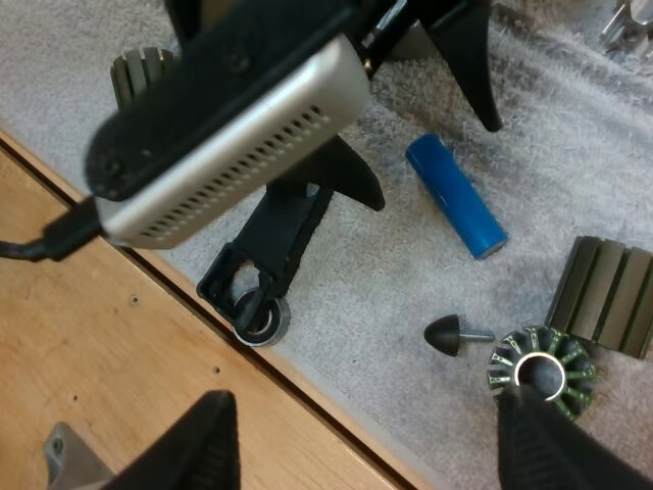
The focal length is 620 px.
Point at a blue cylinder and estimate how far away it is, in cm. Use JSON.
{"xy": [432, 160], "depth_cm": 29.8}
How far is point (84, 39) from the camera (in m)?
0.413
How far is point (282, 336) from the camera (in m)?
0.328
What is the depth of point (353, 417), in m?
0.309
